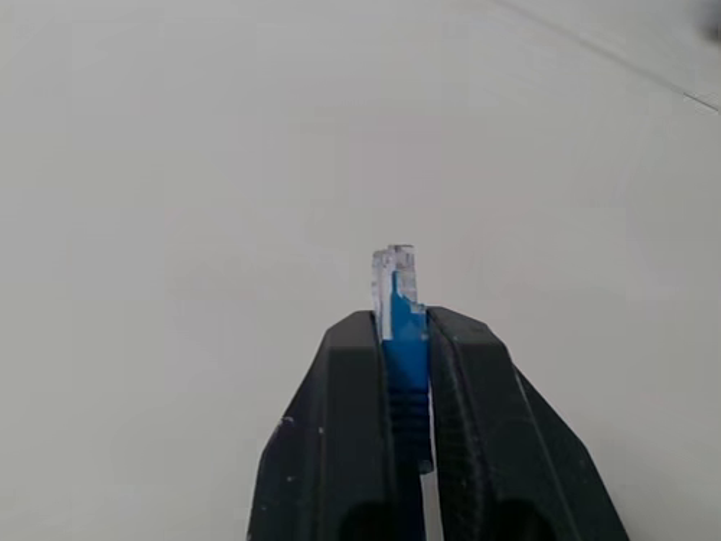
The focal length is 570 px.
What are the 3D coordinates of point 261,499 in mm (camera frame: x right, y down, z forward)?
(-11, 25, 61)

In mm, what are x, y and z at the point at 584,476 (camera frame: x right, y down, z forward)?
(25, 23, 63)

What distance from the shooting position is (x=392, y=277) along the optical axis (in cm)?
9.5

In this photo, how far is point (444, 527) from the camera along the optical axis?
76 millimetres

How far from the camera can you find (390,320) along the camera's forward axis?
9.1 cm

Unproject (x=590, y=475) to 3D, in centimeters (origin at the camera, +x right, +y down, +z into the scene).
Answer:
(2.5, 2.3, 6.3)

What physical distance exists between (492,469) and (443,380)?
1.8 centimetres

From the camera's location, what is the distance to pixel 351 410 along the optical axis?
0.067 metres

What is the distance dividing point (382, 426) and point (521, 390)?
0.059 feet

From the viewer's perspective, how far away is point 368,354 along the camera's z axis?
76mm

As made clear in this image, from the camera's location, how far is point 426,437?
3.41 inches

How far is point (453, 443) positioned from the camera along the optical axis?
72 mm

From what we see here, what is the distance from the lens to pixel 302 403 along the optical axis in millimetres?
71

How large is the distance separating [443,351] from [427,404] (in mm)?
12

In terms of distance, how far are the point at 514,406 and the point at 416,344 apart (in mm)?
24

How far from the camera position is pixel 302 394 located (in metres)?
0.072
